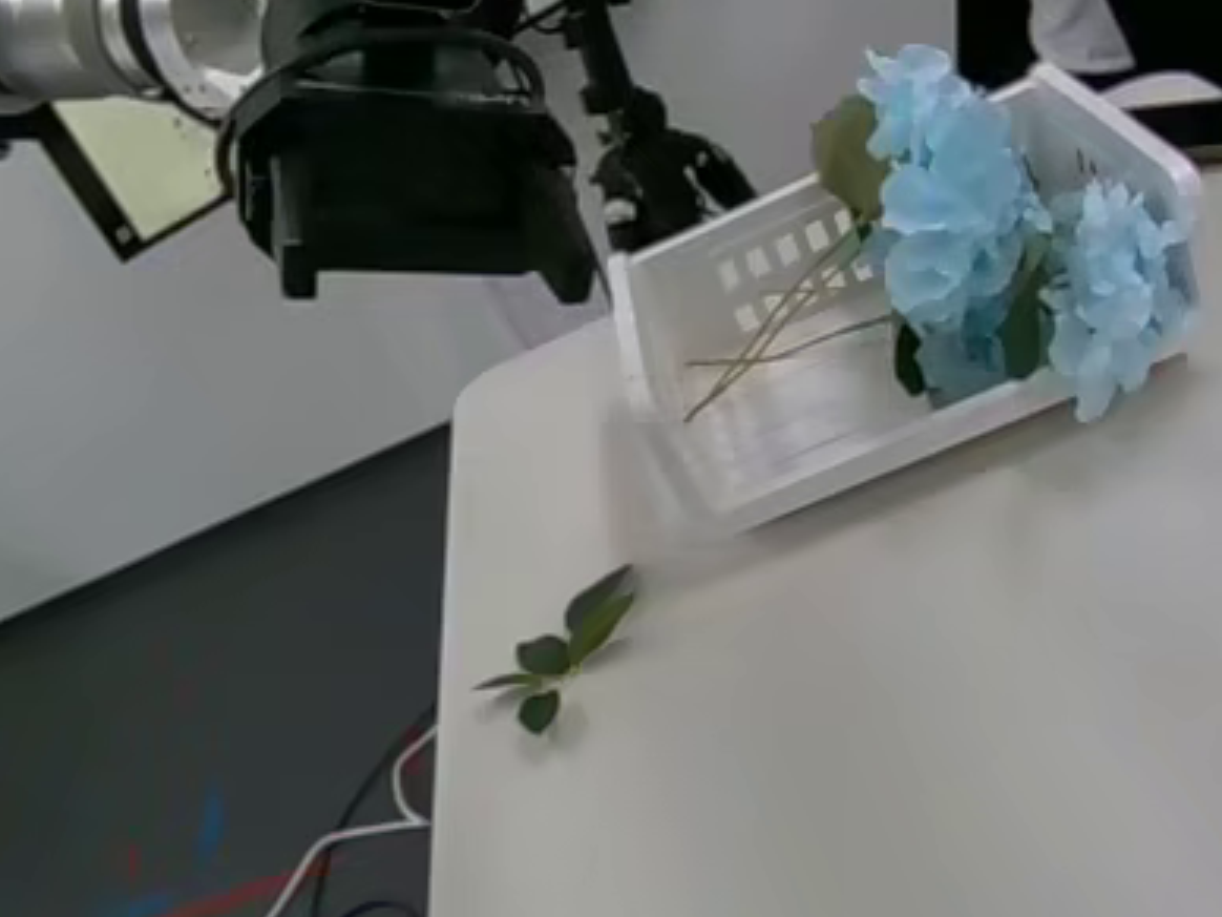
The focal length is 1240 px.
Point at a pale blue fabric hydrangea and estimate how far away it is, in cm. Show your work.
Pixel: (1110, 288)
Opposite edges: (1109, 183), (1118, 391)
Size in the image = √((1118 − 1109)² + (391 − 183)²) = 208 px
Actual size ≈ 12.4 cm
Depth = focal length × actual size ÷ size in the image = 1240 × 12.4 ÷ 208 = 73.9 cm
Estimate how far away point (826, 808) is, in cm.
63.1
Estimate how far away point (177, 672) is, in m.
2.522
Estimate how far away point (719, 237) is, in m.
0.961
